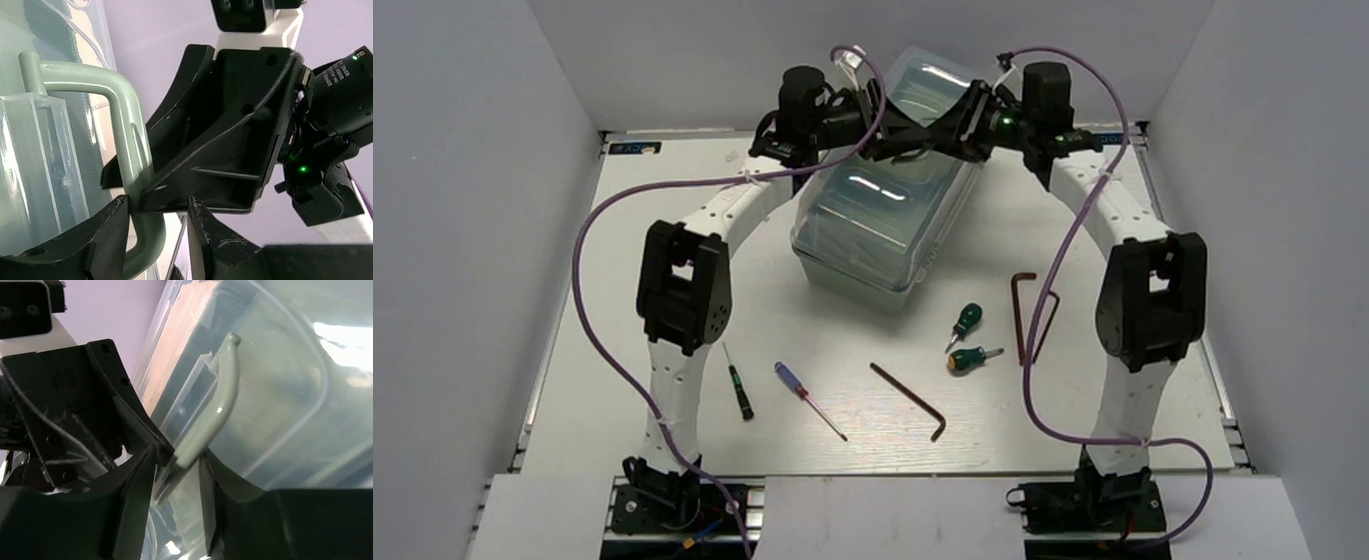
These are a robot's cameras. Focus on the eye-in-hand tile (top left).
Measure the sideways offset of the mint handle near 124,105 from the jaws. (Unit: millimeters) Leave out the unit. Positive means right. -18
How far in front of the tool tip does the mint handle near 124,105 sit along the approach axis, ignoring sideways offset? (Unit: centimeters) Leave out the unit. 3.5
